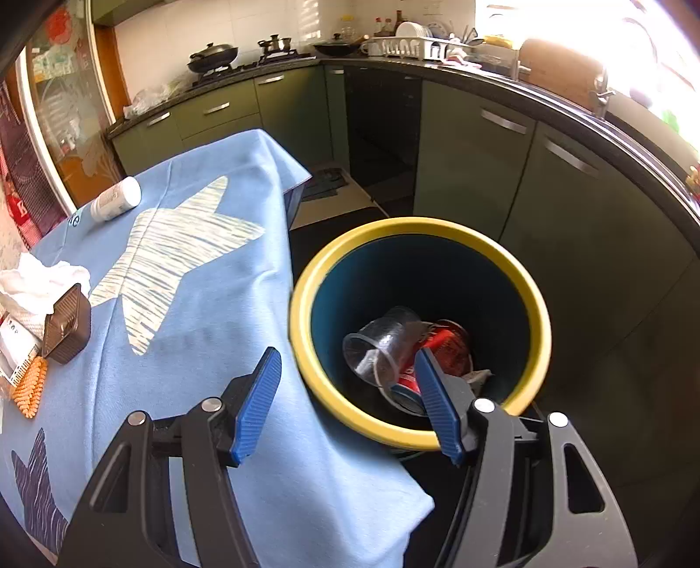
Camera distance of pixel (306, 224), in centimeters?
About 132.0 centimeters.
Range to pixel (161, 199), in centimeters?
Pixel (161, 199) sits about 28.9 centimeters away.
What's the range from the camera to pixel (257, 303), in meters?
Roughly 0.166 meters.
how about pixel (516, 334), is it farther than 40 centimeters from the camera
no
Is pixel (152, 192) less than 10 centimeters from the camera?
no
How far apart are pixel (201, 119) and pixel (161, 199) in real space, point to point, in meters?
I get 1.235 meters.
